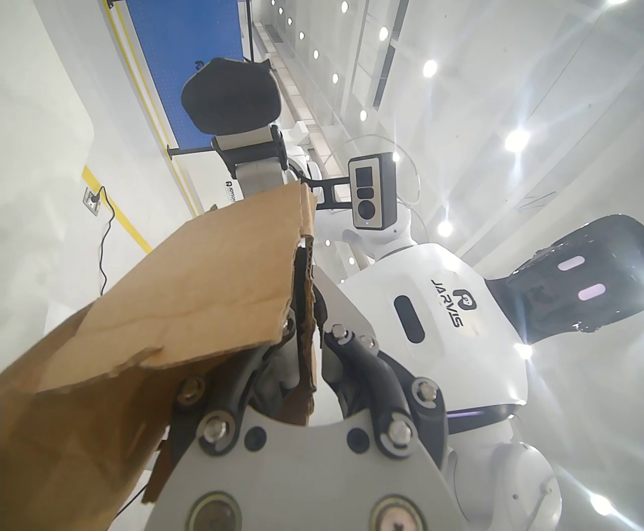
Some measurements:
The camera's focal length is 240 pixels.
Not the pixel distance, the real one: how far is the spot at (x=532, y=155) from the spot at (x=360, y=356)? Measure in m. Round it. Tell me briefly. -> 4.6 metres or so.
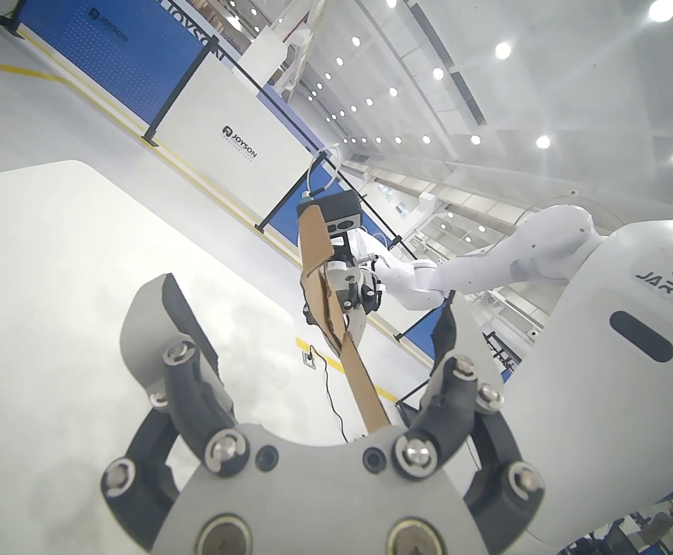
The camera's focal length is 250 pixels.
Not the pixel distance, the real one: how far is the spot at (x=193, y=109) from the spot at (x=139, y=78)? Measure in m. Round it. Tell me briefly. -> 0.5 metres or so.
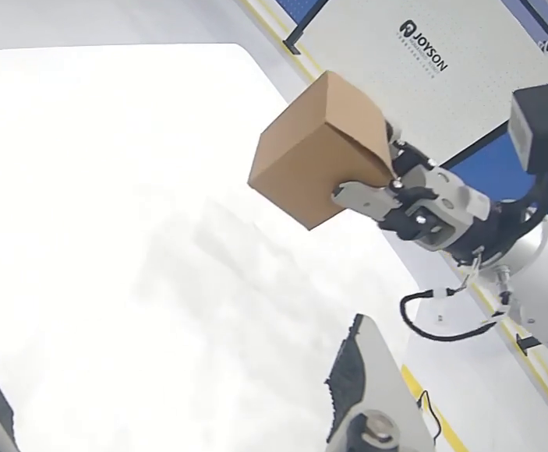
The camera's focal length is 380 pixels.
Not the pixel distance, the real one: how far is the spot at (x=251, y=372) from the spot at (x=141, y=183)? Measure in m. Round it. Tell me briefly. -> 0.2 metres or so.
